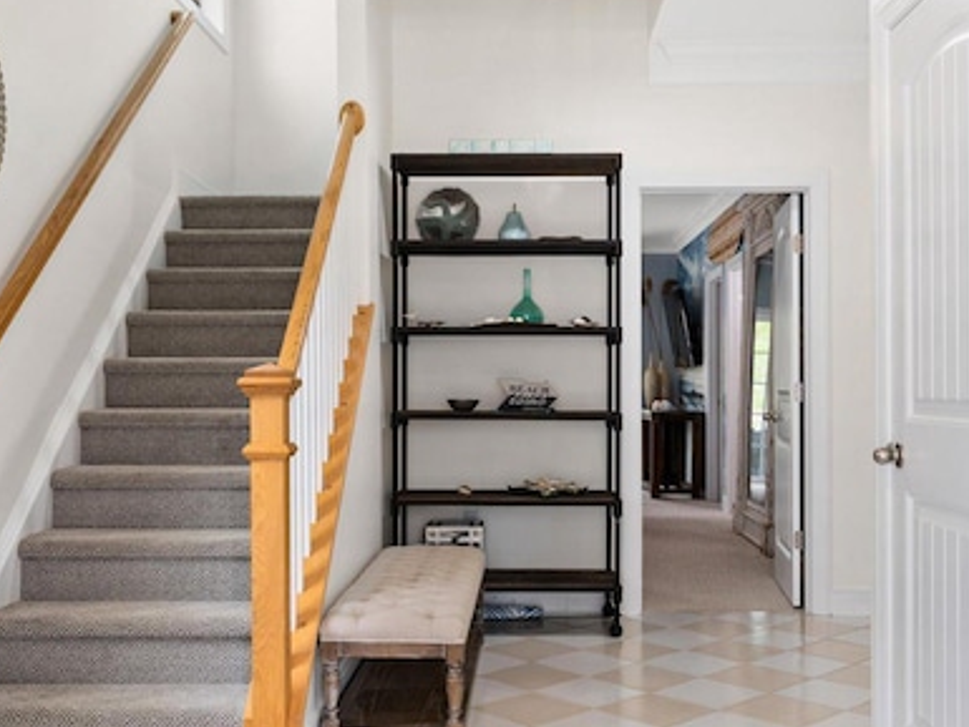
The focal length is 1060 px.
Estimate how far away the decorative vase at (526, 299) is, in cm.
492.6
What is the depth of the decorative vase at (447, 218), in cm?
486.3
